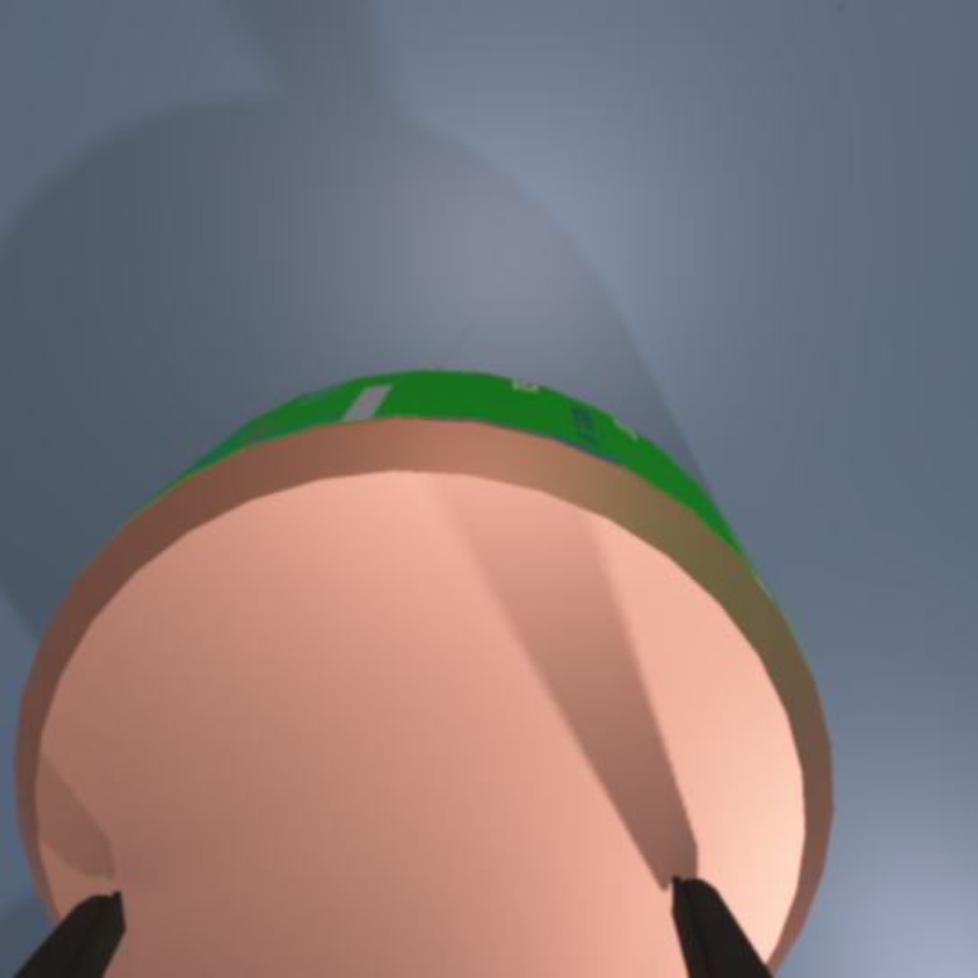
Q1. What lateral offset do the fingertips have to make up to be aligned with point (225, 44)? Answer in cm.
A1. Left 2 cm

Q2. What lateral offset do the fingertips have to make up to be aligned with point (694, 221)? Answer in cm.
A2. Right 3 cm

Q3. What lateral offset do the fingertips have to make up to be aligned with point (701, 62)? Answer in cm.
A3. Right 3 cm

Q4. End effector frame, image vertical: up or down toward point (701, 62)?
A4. Up

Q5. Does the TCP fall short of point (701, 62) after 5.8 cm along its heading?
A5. No

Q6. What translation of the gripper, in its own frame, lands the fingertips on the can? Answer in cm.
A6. Right 0 cm, up 2 cm, forward 0 cm

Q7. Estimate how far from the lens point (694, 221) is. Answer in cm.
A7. Approx. 12 cm

